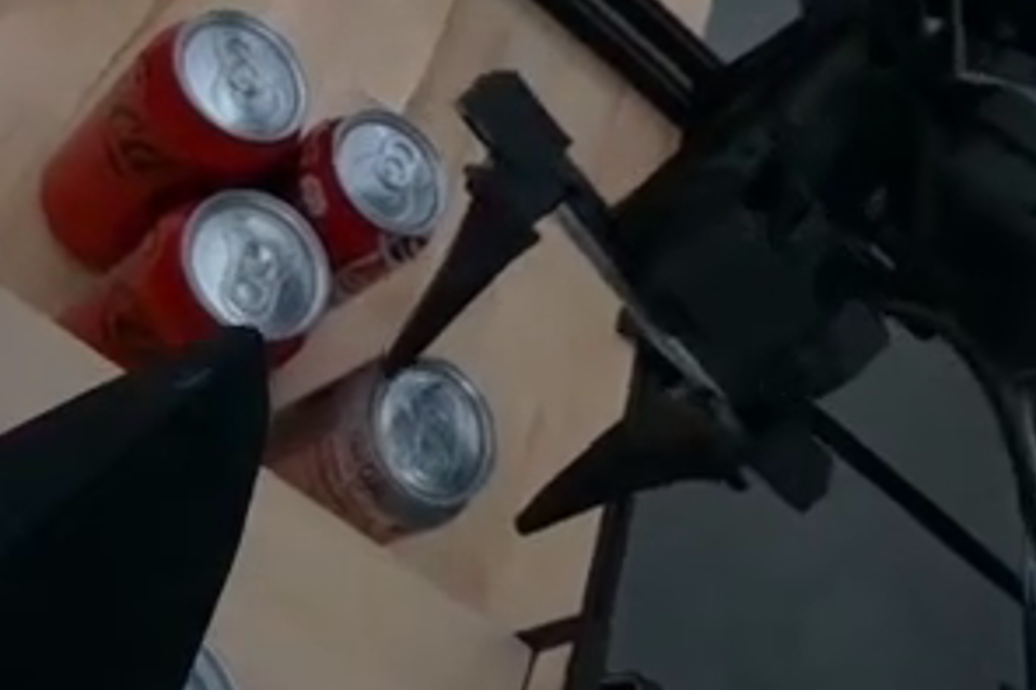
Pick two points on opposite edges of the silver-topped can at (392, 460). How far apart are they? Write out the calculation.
Actual size ≈ 6.0 cm
Edge pixels: (346, 379), (432, 528)
Size in pixels = √((432 − 346)² + (528 − 379)²) = 172 px
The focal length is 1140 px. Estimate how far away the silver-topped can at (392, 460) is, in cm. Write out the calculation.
Distance from the camera = focal length × actual size / size in pixels = 1140 × 6.0 / 172 = 39.8 cm
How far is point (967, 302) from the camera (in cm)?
34.9
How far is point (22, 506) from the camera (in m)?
0.07
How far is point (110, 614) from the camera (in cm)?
7.7
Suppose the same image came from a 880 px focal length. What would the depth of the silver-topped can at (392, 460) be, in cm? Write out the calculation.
Distance from the camera = focal length × actual size / size in pixels = 880 × 6.0 / 172 = 30.7 cm
